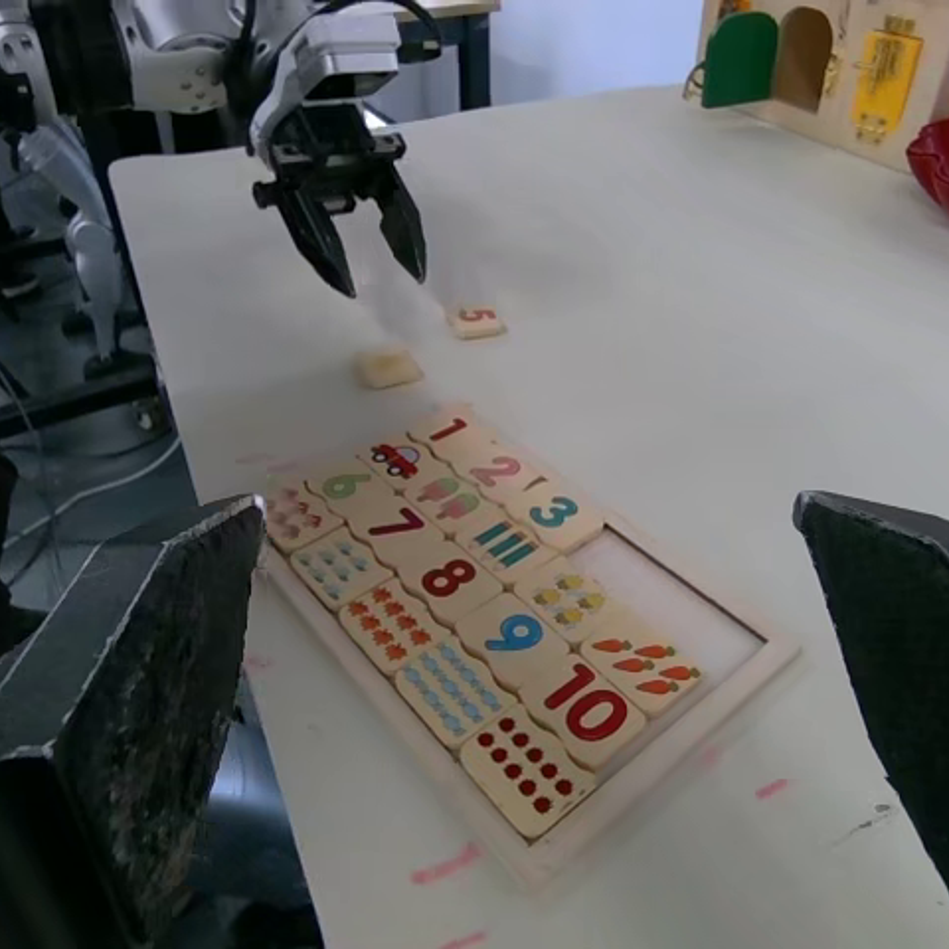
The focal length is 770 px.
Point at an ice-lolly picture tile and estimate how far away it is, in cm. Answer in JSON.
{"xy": [445, 683], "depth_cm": 26.0}
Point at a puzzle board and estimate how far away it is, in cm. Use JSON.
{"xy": [538, 657], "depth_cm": 26.6}
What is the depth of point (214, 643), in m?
0.084
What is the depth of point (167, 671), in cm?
7.1
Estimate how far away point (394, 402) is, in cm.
39.5
